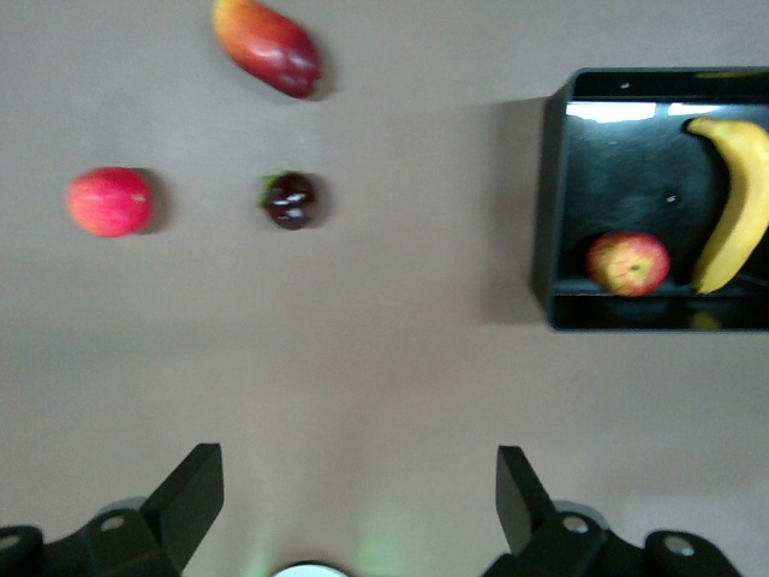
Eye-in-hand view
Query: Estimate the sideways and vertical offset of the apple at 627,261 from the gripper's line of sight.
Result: right by 25.4 cm / up by 6.8 cm
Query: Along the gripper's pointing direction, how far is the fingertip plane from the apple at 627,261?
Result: approximately 31.7 cm
